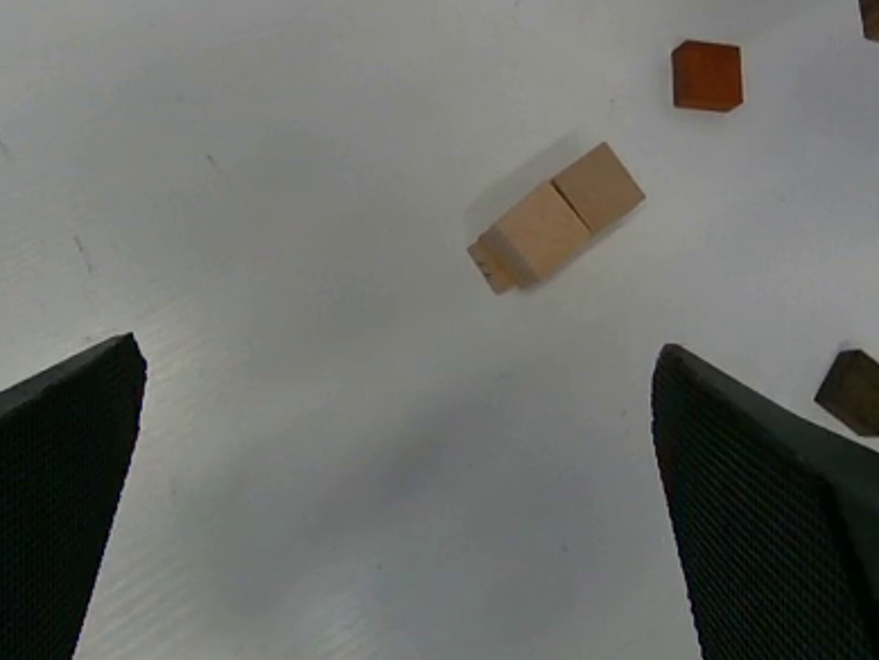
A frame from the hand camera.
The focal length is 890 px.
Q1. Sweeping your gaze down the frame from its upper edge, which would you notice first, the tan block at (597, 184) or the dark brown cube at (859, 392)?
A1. the tan block

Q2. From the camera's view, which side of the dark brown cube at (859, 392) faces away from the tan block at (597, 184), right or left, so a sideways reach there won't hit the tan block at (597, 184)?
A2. right

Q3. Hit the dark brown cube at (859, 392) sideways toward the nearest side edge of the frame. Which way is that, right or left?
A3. right

